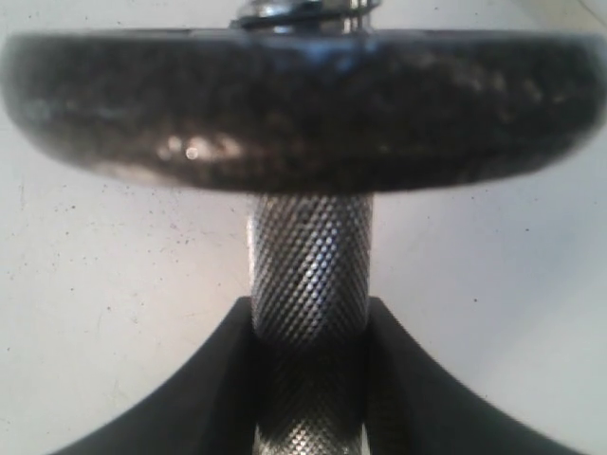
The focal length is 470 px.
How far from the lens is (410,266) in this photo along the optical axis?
0.557 feet

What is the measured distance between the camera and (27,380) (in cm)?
14.8

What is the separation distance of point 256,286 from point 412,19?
103 mm

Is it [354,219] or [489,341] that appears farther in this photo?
[489,341]

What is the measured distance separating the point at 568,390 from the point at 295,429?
0.456ft

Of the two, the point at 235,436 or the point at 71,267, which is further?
the point at 71,267

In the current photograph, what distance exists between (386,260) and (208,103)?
0.12m

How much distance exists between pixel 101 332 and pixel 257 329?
0.246 feet

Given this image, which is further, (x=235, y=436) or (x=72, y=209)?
(x=72, y=209)

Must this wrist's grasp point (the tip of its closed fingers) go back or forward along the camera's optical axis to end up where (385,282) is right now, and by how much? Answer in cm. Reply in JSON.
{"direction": "forward", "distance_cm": 5.0}

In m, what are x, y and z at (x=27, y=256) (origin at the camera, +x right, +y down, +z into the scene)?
(-0.081, 0.015, 0.140)

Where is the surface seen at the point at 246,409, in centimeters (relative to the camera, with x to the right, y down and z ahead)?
(-1.1, 3.9, 8.9)

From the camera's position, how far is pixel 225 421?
0.07 metres

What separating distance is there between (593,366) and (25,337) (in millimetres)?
203

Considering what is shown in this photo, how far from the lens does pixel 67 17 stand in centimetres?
12.7

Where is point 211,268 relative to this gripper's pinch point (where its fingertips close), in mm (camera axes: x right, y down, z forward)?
(-30, -12, 27)

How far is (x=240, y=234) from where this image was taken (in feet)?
0.47

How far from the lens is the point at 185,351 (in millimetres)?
152

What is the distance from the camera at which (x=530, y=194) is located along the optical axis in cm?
17.4

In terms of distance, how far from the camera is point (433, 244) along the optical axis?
0.558 ft

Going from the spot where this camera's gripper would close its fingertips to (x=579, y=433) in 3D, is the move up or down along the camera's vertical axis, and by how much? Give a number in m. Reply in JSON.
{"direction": "down", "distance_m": 0.057}

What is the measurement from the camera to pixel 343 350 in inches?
3.64

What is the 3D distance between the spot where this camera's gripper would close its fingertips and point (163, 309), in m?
0.05

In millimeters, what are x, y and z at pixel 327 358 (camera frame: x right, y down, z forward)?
(5, 30, 91)

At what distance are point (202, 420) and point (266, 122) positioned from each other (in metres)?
0.04

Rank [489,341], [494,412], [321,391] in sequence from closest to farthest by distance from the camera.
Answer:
[494,412] < [321,391] < [489,341]

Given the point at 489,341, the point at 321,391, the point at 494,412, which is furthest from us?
the point at 489,341
